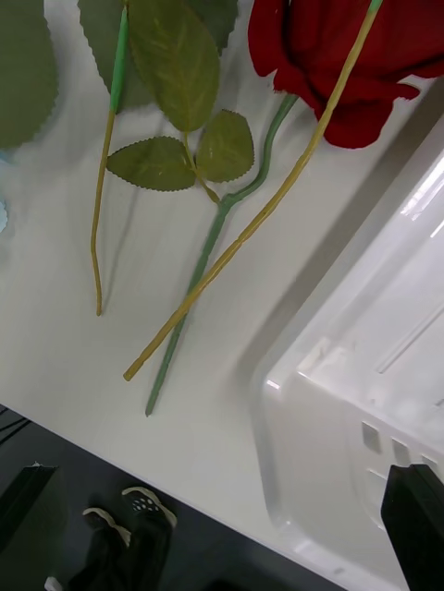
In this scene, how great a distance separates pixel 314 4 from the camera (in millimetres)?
167

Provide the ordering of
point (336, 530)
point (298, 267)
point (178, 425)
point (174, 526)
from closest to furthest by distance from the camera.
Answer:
point (336, 530) → point (298, 267) → point (178, 425) → point (174, 526)

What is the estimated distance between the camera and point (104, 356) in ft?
1.004

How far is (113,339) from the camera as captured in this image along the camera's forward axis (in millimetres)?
296

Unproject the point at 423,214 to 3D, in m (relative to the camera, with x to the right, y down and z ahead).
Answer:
(0.100, -0.040, 0.174)

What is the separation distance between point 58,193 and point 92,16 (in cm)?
10.7

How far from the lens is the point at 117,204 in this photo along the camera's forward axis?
246 mm

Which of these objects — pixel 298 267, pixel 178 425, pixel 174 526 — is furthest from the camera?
pixel 174 526

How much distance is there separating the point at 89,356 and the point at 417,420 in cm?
25.9

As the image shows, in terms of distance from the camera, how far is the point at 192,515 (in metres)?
1.444

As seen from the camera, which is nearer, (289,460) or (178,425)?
(289,460)

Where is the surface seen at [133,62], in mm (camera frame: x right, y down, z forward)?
(-47, -133, 204)

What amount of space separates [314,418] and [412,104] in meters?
0.184

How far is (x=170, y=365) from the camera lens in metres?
0.295

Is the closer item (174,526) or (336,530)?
(336,530)

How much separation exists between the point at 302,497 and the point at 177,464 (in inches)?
7.79

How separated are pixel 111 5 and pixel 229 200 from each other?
123 millimetres

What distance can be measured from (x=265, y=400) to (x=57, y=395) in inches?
8.51

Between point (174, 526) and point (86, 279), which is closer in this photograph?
point (86, 279)

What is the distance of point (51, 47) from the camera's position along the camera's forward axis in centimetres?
18.2

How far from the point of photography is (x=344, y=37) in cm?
17.2

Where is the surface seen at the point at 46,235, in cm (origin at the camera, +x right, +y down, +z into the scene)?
(-12.6, -4.6, 26.8)

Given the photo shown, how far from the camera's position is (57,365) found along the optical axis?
322mm
